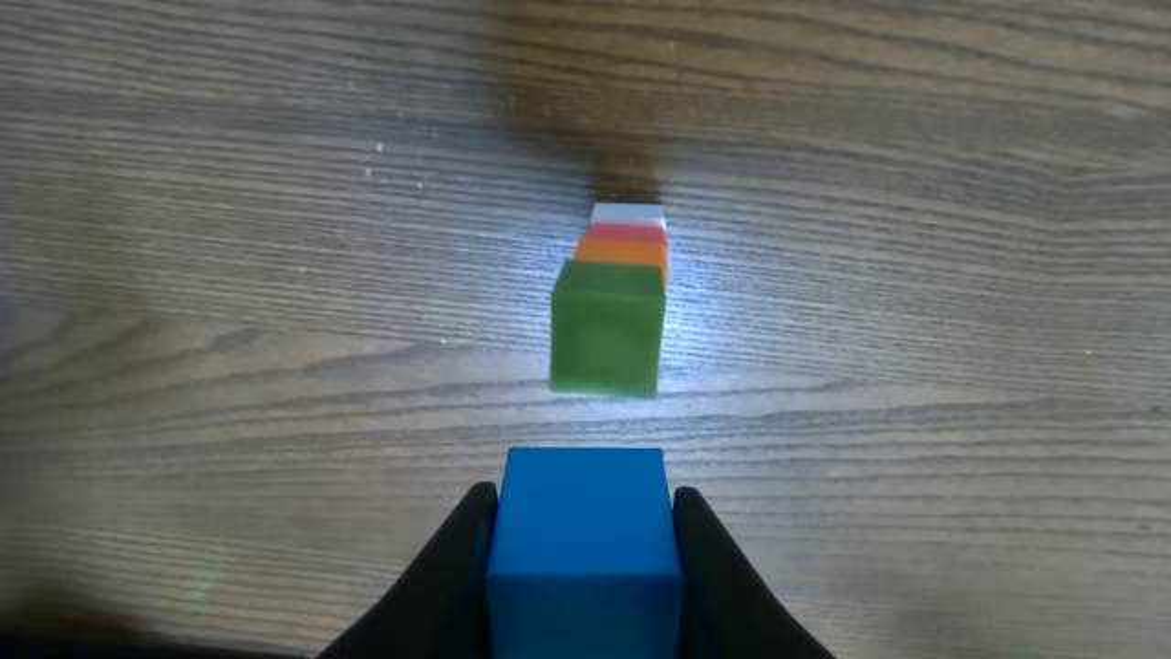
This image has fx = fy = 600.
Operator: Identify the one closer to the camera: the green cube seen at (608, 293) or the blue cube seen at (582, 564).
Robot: That's the blue cube.
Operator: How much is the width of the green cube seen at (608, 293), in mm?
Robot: About 25 millimeters.
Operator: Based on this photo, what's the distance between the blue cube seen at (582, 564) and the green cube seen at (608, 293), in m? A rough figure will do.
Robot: About 0.07 meters apart.
